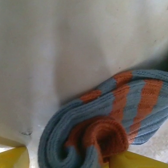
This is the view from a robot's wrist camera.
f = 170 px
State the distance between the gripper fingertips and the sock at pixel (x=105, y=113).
Approximately 3.1 cm.
